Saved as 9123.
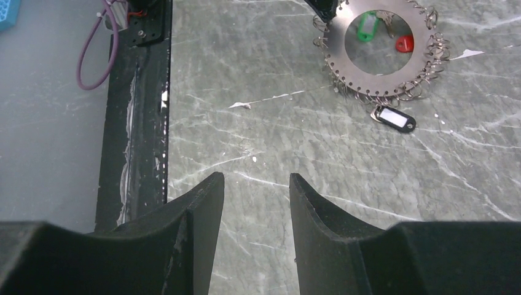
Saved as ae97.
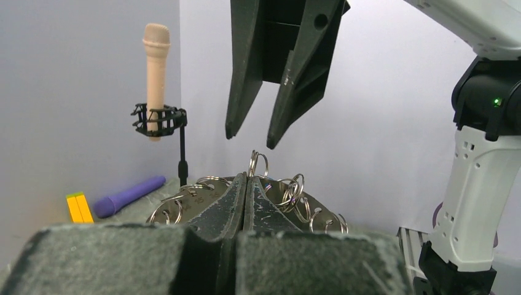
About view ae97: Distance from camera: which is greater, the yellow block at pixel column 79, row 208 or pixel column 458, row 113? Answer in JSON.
{"value": "yellow block at pixel column 79, row 208"}
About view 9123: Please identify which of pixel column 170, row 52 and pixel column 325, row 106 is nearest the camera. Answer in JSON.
{"value": "pixel column 325, row 106"}
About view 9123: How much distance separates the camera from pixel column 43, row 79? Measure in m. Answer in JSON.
{"value_m": 0.525}
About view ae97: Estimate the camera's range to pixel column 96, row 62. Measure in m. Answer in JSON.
{"value_m": 0.591}
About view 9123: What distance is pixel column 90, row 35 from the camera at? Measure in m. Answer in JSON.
{"value_m": 0.518}
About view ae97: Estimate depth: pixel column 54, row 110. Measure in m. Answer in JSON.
{"value_m": 0.532}
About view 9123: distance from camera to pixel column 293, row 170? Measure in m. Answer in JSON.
{"value_m": 0.340}
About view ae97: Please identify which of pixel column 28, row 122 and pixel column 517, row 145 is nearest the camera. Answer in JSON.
{"value": "pixel column 517, row 145"}
